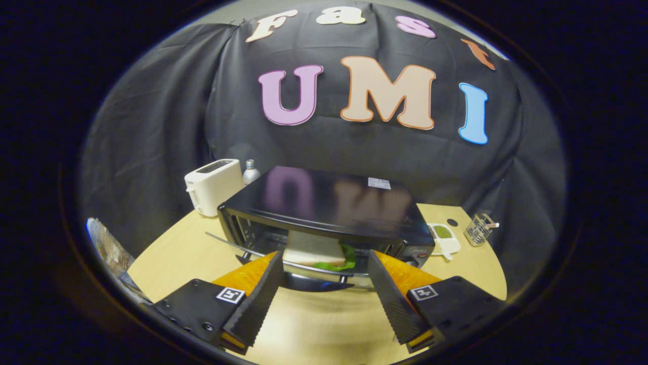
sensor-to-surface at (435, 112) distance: 451 mm
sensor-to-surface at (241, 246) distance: 269 mm
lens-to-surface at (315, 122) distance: 590 mm
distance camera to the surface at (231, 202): 231 mm
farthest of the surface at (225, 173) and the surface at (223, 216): the surface at (225, 173)
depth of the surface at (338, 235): 194 mm
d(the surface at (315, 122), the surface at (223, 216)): 515 mm
